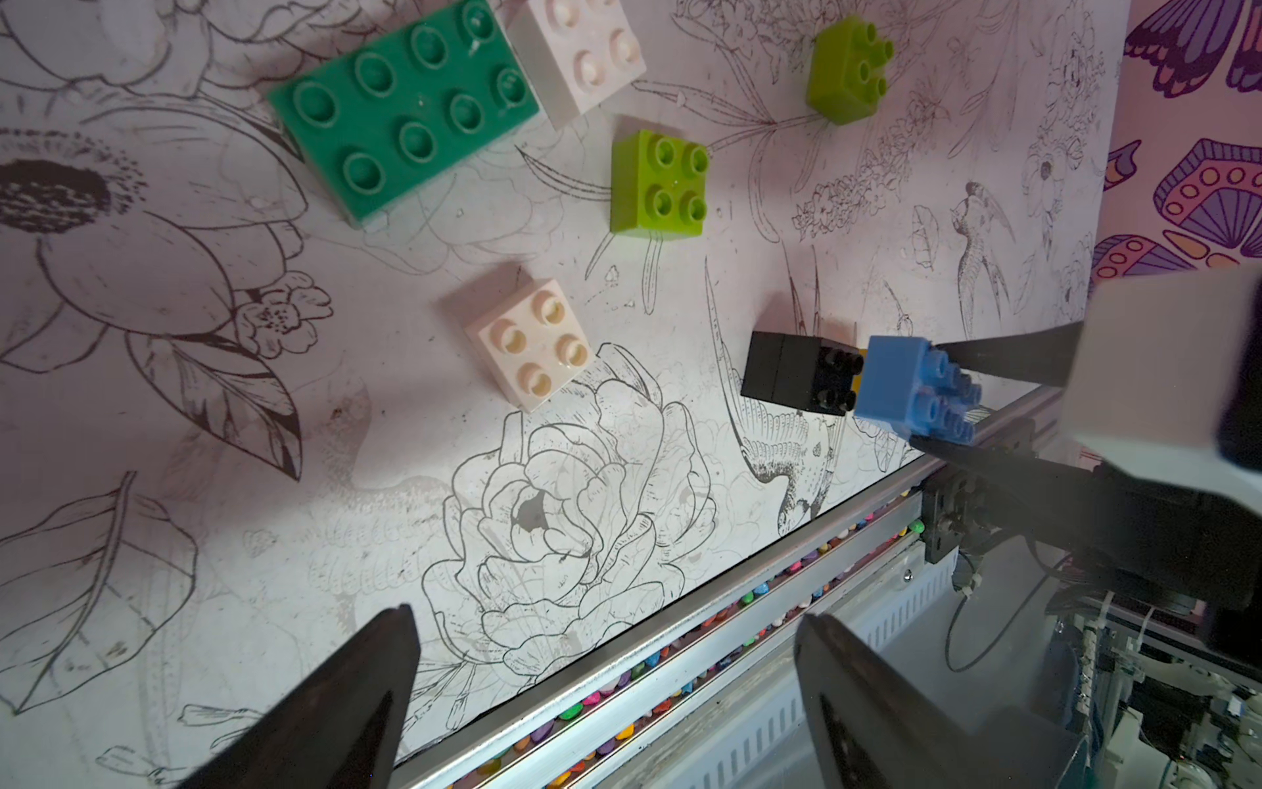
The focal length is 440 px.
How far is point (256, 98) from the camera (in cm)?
11.7
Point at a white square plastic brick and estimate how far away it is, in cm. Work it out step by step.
Position in the image: (529, 345)
Edges: (492, 372), (576, 316)
Apparent size = √((576 − 492)² + (372 − 316)²) = 101 px
True size ≈ 3.3 cm
Distance from the camera = focal length × true size / apparent size = 440 × 3.3 / 101 = 14.4 cm
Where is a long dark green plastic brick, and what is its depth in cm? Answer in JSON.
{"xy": [403, 116], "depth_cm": 11.8}
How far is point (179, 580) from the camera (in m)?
0.124
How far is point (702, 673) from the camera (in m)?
0.252
